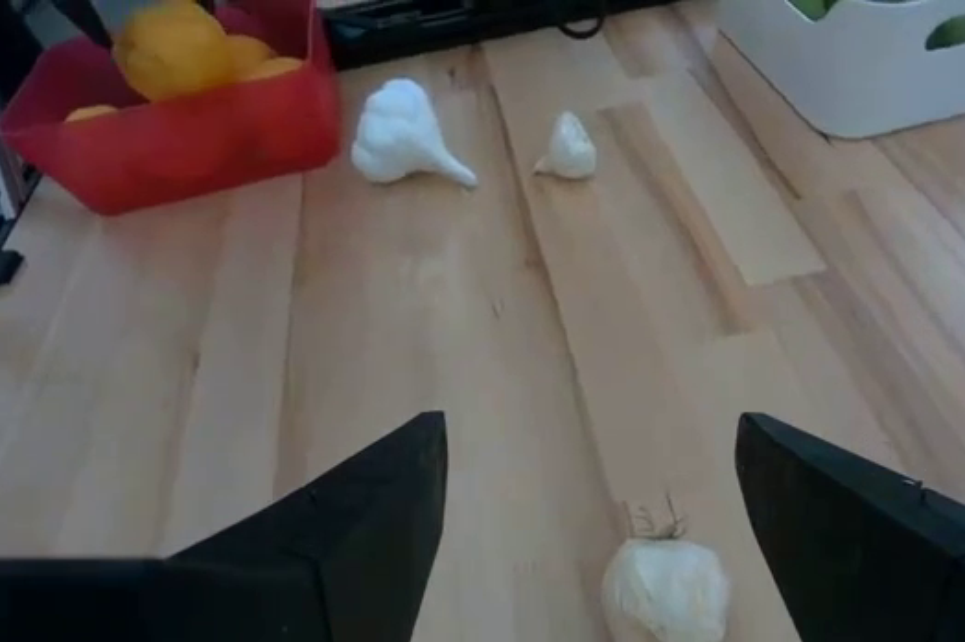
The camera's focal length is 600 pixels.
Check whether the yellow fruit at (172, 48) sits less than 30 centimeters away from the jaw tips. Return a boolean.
false
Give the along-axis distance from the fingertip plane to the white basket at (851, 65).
Around 10.0 inches to go.
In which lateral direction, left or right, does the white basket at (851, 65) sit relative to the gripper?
Right, I think.
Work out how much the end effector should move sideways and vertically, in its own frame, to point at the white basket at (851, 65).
The gripper should go 6.0 inches right and 3.1 inches up.
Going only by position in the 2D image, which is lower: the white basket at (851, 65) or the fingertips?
The fingertips are lower in the 2D image.
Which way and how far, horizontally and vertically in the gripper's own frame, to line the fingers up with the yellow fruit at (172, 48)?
To line the gripper up with the yellow fruit at (172, 48) in its own frame, it should move 8.7 inches left and 3.5 inches up.
